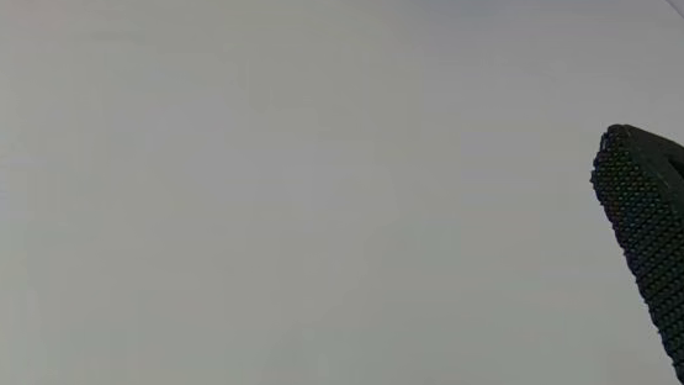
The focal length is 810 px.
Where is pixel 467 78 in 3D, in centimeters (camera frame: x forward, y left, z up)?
(41.3, -6.1, 5.7)

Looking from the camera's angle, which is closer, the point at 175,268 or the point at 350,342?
the point at 350,342

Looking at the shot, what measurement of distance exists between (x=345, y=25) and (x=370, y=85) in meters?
0.065

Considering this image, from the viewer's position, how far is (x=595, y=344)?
10.99 inches

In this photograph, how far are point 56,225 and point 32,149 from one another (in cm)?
5.6

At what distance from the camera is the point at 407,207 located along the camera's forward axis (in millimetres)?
330

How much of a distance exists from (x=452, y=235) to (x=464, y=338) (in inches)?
2.07

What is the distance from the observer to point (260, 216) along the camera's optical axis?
32.0 centimetres

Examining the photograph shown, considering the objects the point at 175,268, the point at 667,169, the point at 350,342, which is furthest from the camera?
the point at 175,268

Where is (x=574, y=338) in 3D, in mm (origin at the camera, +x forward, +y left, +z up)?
(281, -76, -49)

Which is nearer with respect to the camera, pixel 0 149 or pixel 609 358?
pixel 609 358

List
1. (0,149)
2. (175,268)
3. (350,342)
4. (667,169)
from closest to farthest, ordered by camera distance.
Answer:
1. (667,169)
2. (350,342)
3. (175,268)
4. (0,149)

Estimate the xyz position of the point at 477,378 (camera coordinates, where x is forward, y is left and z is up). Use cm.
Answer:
(26.4, -4.2, -5.9)

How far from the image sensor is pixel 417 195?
1.104 ft

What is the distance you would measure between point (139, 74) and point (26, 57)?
0.068 meters

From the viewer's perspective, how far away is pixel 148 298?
28.1cm

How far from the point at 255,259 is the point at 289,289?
0.019 metres

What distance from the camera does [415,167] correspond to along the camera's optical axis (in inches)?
13.86

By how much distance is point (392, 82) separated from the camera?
1.338ft

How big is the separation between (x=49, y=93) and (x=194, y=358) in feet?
0.618

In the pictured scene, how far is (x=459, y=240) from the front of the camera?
317mm

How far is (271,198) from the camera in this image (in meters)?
0.329

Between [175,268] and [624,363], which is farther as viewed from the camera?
[175,268]
